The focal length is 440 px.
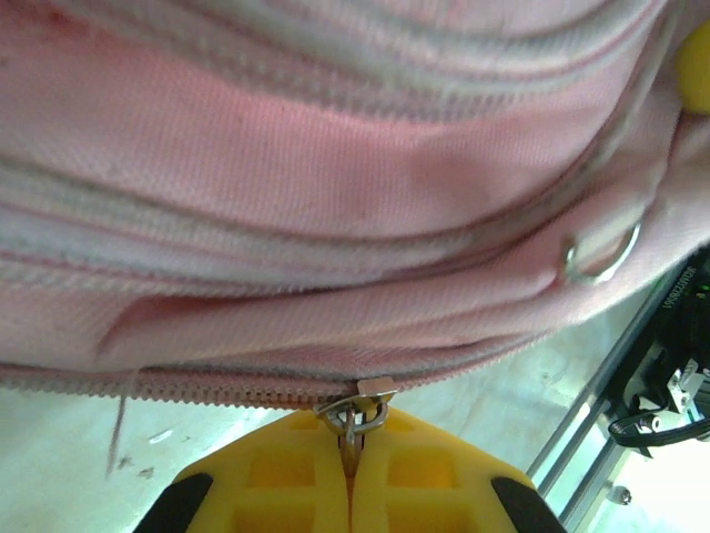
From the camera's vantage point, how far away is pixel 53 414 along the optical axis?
13.5cm

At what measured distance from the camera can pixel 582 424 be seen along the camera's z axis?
265 millimetres

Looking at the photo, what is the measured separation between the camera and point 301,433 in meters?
0.077

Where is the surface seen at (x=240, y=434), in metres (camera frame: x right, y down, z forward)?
(-0.040, 0.062, 0.164)

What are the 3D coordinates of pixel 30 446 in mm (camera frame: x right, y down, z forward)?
(-97, 54, 133)

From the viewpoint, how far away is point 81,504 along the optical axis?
0.459 feet

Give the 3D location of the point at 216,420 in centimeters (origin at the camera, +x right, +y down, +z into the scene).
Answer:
(-4.8, 5.5, 15.9)

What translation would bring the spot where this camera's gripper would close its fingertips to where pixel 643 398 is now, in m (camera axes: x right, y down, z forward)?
(0.192, 0.049, 0.187)

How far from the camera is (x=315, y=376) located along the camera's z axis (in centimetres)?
7.6

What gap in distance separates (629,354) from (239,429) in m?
0.255

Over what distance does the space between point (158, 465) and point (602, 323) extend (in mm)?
257

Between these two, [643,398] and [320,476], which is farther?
[643,398]

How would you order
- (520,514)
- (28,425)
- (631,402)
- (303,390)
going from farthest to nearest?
(631,402) → (28,425) → (303,390) → (520,514)

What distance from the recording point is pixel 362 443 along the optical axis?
7.4 cm

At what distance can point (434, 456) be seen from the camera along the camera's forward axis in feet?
0.233

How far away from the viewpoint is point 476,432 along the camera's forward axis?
22.2 centimetres

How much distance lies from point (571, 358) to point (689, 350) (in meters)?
0.105

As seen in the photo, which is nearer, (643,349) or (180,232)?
(180,232)

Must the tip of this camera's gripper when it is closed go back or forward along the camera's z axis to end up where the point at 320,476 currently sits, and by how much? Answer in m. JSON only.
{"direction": "back", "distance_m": 0.028}

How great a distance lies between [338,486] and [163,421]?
11.2 cm

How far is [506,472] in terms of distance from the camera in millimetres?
65

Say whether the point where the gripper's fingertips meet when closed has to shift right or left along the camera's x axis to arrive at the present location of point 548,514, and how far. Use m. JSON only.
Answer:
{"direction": "right", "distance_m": 0.025}

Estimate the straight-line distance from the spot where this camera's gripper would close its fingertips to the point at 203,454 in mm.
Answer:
90

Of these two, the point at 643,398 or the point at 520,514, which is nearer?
the point at 520,514

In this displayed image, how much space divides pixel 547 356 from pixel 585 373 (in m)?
0.039

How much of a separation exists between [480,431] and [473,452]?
0.169 m

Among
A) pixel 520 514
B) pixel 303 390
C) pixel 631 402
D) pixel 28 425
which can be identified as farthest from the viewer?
pixel 631 402
